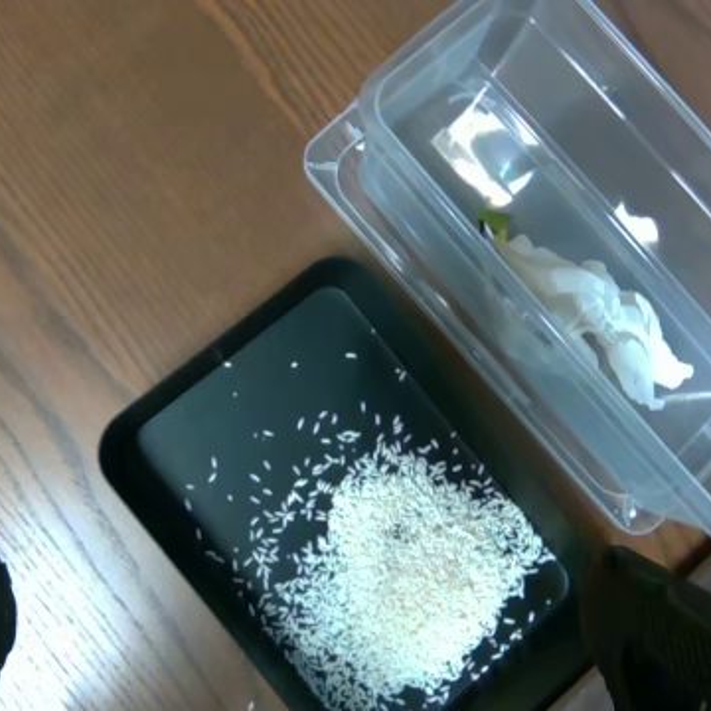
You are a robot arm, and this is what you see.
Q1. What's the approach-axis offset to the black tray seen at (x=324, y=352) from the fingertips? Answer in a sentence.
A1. Looking down the gripper's axis, the fingertips are behind the black tray by 29.0 cm.

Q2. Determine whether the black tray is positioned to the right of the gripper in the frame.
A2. Yes.

